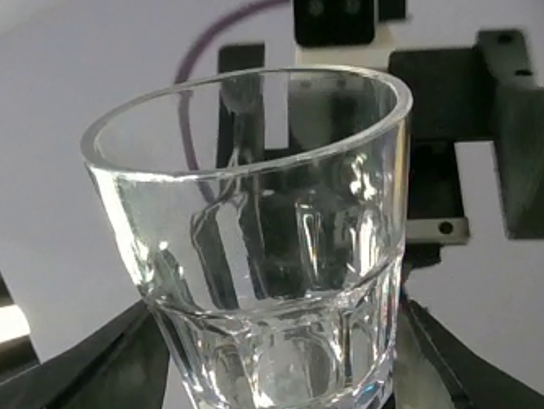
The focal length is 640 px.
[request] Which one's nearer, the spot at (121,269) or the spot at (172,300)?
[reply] The spot at (172,300)
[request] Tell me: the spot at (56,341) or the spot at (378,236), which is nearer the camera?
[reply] The spot at (378,236)
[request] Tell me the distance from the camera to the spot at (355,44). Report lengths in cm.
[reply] 32 centimeters
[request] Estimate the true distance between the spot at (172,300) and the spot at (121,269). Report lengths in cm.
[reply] 84 centimeters
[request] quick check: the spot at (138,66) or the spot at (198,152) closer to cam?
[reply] The spot at (198,152)
